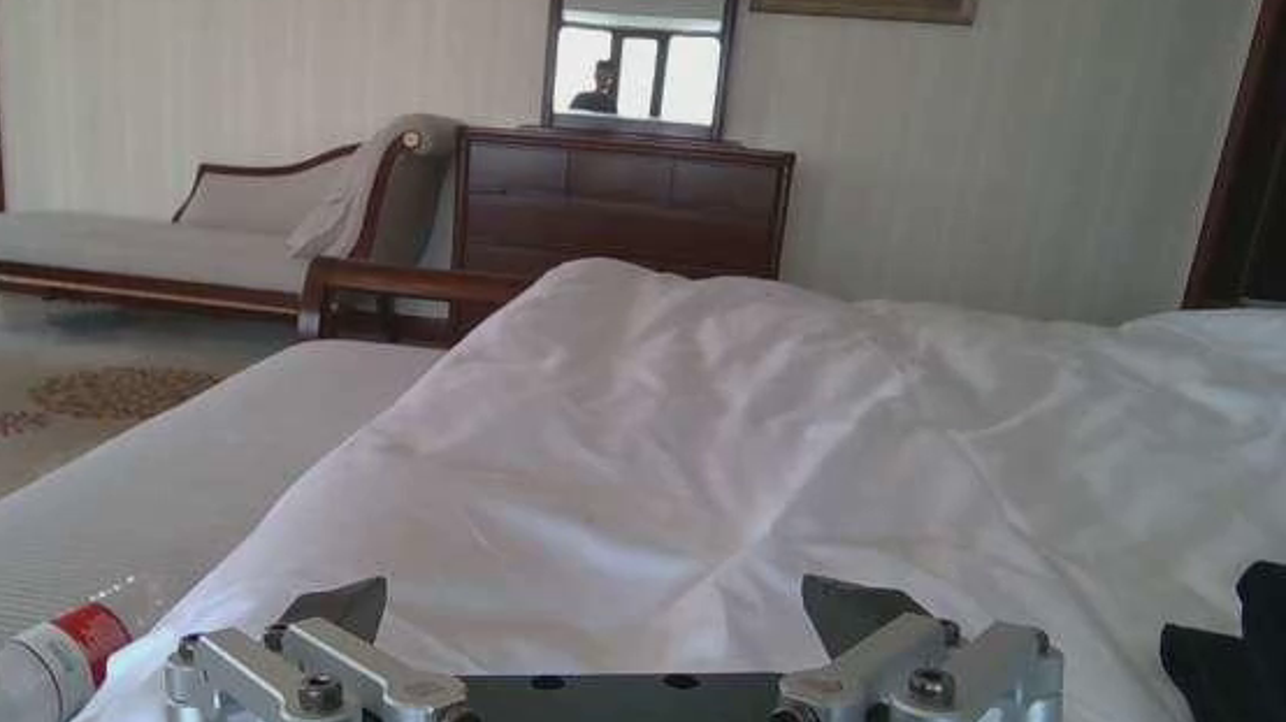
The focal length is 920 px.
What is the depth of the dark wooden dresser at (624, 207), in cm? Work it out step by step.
Real size ≈ 112.6 cm
Opposite edges: (458, 200), (785, 214)
Size in pixels = √((785 − 458)² + (214 − 200)²) = 327 px
Depth = focal length × real size / size in pixels = 920 × 112.6 / 327 = 316.8 cm
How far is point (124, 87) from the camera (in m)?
3.751
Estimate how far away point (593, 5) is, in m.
3.425
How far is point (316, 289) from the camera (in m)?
1.801
